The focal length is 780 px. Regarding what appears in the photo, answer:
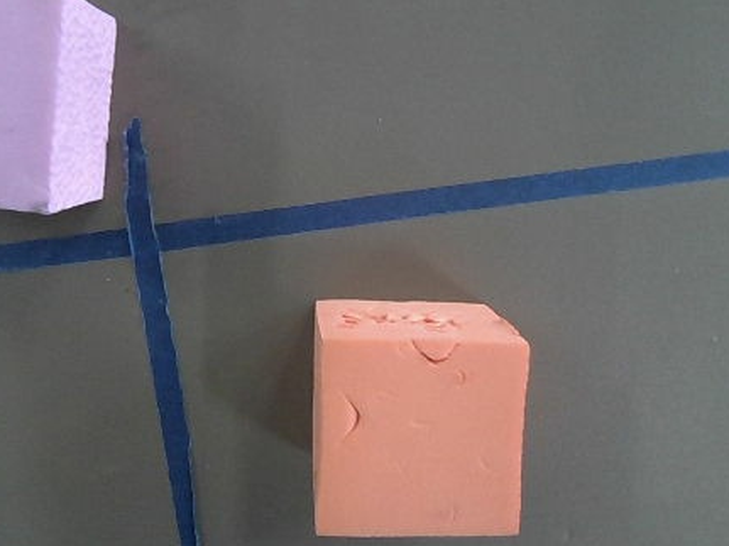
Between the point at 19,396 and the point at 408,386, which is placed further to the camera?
the point at 19,396

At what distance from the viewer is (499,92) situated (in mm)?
274

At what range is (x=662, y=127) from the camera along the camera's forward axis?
0.281 meters

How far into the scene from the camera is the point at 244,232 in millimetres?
274

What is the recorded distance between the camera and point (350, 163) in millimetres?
274

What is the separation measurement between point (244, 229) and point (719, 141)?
0.570 ft

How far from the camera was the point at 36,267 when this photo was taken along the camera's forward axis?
10.61 inches

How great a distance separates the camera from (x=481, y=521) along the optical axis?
0.760 ft

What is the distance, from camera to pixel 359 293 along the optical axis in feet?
0.922

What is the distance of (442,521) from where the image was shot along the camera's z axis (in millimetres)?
231

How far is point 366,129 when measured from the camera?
0.272 meters

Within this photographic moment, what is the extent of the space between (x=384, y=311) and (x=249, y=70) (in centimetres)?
9.4

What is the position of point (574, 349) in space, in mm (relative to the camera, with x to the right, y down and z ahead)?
(78, 28, 292)

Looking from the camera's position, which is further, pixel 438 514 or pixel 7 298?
pixel 7 298

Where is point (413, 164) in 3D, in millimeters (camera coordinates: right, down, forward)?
(17, -38, 276)

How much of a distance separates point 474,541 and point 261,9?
0.685 ft

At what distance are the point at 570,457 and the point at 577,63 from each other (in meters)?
0.145

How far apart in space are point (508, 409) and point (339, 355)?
0.052 metres

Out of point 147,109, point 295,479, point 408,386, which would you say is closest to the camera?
point 408,386

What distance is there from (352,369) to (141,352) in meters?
0.094

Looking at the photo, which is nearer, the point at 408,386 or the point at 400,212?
the point at 408,386

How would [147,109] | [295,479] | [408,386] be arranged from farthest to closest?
[295,479], [147,109], [408,386]

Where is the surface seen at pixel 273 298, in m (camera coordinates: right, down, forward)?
(-0.032, 0.009, 0.279)
